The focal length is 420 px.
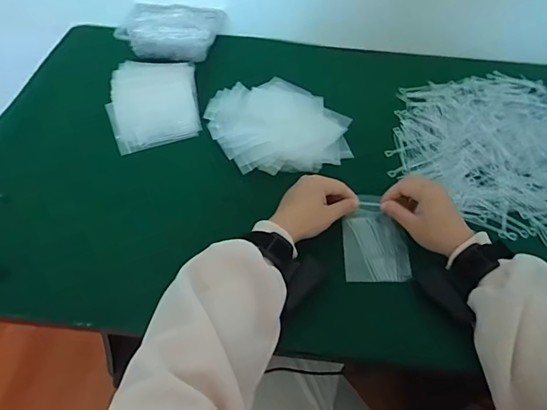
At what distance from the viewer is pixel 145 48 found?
756 mm

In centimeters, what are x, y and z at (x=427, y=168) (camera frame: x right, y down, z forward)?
(22.7, -5.5, 61.3)

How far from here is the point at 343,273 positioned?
0.529 meters

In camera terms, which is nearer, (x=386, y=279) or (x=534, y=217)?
(x=386, y=279)

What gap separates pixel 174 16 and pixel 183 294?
0.548 metres

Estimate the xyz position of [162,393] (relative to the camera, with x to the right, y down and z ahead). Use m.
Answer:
(-0.099, 0.168, 0.370)

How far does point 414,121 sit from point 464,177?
0.136 m

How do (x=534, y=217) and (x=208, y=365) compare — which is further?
(x=534, y=217)

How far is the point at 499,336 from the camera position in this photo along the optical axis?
0.421 m

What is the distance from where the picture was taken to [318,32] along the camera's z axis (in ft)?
2.822

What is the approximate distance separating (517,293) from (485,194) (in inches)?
7.79

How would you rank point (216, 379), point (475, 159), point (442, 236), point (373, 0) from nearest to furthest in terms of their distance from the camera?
point (216, 379) < point (442, 236) < point (475, 159) < point (373, 0)

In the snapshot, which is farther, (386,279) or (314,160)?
(314,160)

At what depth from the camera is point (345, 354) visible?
0.510m

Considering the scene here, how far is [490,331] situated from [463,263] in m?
0.077

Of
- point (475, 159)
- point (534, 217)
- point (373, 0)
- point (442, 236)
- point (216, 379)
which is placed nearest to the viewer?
point (216, 379)

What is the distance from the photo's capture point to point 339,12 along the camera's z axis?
0.830 metres

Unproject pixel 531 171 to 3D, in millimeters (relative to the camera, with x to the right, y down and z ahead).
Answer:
(372, -48, 599)

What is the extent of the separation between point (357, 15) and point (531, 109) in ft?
1.213

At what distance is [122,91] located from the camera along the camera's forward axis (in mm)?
643

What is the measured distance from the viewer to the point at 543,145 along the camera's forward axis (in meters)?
0.629

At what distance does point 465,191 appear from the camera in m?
0.581

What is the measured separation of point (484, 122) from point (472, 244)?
29.4cm
